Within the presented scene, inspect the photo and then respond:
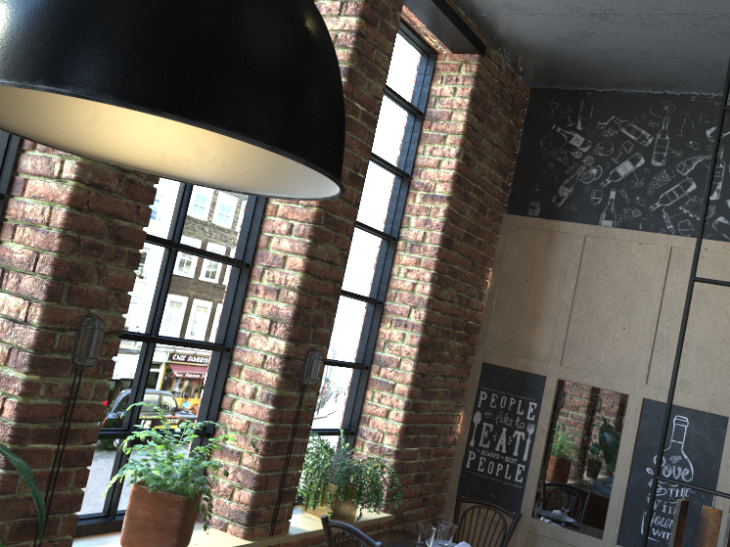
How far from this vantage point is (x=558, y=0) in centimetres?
391

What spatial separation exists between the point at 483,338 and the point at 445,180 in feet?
3.56

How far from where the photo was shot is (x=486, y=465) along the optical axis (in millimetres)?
4962

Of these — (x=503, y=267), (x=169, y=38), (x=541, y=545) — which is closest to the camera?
(x=169, y=38)

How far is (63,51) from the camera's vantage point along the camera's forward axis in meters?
0.87

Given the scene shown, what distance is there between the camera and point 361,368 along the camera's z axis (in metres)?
4.43

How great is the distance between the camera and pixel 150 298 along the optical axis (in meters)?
3.02

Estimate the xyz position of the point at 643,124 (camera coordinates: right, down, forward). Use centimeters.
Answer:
(155, -83, 487)

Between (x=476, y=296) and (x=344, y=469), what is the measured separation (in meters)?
1.52

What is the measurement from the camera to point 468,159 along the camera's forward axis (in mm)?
4550

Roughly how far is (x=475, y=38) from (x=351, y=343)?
5.48 feet

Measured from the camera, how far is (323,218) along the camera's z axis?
3.40m

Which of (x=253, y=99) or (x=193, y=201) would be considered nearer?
(x=253, y=99)

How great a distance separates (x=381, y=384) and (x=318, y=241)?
130 centimetres

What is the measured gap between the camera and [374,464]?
14.4ft

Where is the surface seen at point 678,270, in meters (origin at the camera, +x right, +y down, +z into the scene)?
(1.65, -0.02, 4.65)

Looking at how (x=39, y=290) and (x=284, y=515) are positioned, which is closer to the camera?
(x=39, y=290)

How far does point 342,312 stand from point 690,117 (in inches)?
87.0

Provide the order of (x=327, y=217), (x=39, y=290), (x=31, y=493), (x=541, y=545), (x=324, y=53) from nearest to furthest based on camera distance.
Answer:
(x=324, y=53)
(x=31, y=493)
(x=39, y=290)
(x=327, y=217)
(x=541, y=545)

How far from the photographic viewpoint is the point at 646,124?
15.9 feet

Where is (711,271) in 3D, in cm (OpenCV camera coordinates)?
(180, -1, 458)

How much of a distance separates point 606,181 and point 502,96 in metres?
0.76
